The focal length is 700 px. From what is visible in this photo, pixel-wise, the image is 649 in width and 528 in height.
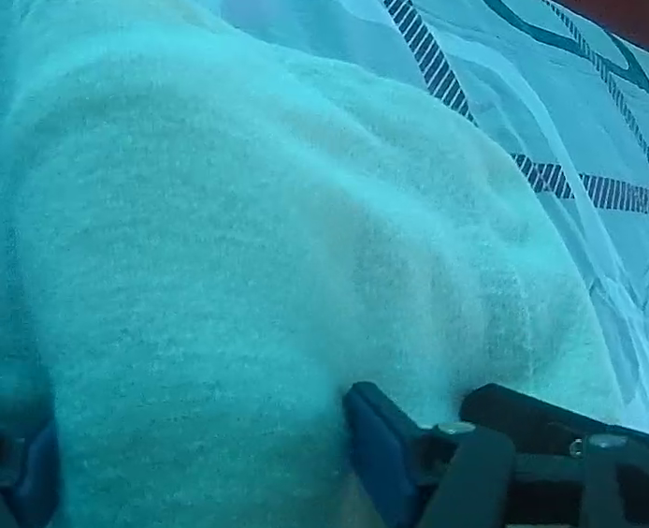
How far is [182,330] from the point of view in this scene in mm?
130

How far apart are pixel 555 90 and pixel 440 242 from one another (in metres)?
0.288

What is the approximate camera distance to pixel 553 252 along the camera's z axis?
24.4 centimetres

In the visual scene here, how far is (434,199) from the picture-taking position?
224mm

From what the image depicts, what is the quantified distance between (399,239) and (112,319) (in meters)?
0.085

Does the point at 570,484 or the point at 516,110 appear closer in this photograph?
the point at 570,484

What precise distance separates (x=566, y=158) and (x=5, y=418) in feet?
1.127

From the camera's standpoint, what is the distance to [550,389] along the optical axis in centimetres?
20.2

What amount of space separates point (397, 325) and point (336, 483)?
0.163 feet

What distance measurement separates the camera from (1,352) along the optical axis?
6.01 inches

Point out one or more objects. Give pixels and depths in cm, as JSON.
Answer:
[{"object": "cream knit garment", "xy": [237, 198], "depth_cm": 14.9}]

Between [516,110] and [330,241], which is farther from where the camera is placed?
[516,110]

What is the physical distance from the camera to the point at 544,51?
47.0 cm

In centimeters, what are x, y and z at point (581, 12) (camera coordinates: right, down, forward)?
(46.8, -43.4, 112.5)

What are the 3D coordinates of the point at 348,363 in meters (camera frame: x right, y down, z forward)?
(0.005, 0.022, 0.152)

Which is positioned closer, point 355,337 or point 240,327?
point 240,327

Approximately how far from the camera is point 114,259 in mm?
133

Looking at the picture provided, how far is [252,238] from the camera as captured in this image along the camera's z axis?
147 millimetres
